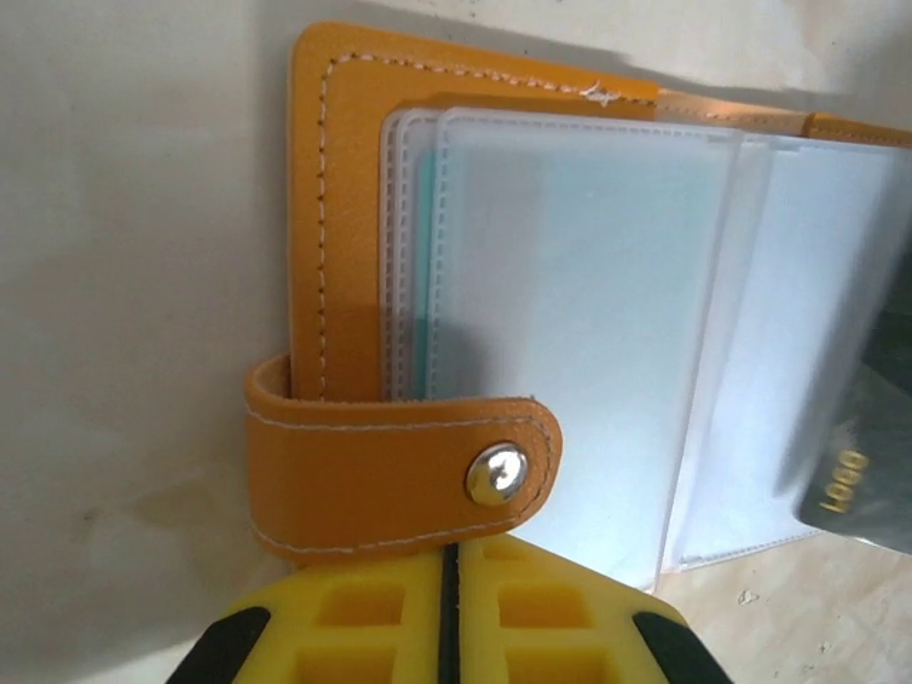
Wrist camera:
| fingertip-to-card holder seen at (334,214) distance (m) | 0.058 |
| L/R of the dark card seen at (855,476) w.r.t. gripper | right |
| forward gripper travel left to the dark card seen at (855,476) (m) | 0.043 |
| tool tip to the teal credit card seen at (425,271) (m) | 0.048 |
